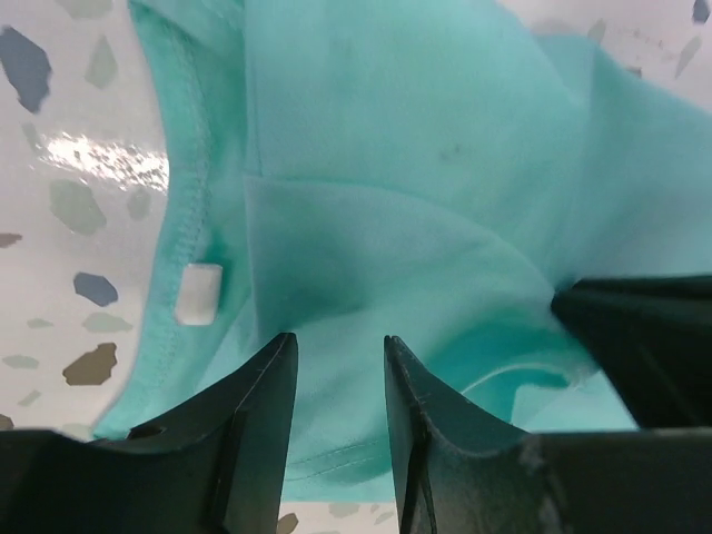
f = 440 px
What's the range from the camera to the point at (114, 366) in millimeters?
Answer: Looks like 175 millimetres.
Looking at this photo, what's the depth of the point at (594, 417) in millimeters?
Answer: About 229 millimetres.
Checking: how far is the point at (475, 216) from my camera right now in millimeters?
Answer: About 166 millimetres.
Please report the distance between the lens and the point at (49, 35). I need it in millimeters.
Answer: It's roughly 121 millimetres from the lens.
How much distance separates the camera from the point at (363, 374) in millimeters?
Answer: About 182 millimetres.
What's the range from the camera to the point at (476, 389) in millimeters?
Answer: 194 millimetres or so.
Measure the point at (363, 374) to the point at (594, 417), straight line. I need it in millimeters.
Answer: approx 136 millimetres
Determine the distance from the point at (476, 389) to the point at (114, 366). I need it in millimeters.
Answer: Around 154 millimetres, point to point.
